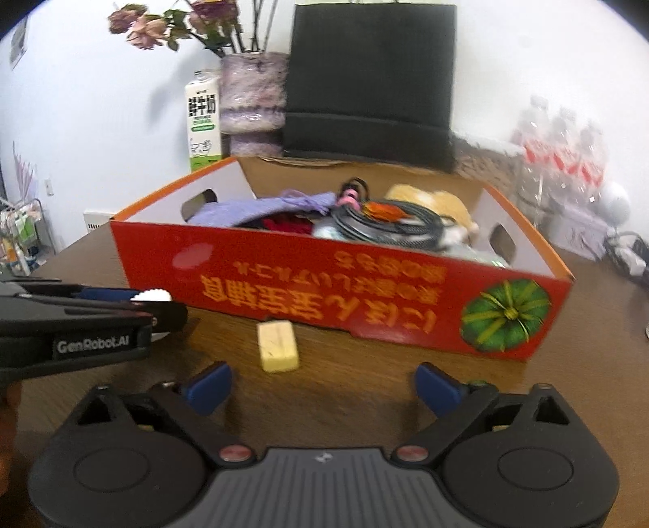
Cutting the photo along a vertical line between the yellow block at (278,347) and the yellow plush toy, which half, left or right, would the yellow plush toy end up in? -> right
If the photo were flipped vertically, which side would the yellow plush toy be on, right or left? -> right
